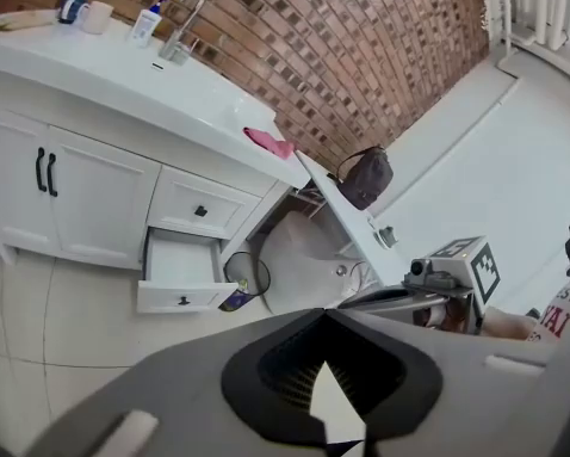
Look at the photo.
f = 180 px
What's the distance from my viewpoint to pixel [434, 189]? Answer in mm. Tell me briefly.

Around 928 millimetres.

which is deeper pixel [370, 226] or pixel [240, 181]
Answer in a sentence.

Pixel [370, 226] is the more distant one.

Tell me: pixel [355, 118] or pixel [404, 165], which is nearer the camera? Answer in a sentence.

It looks like pixel [355, 118] is nearer.

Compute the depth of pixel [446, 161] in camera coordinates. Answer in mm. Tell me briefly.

Approximately 871 millimetres.

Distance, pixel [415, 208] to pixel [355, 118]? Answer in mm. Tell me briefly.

Around 726 millimetres, point to point.

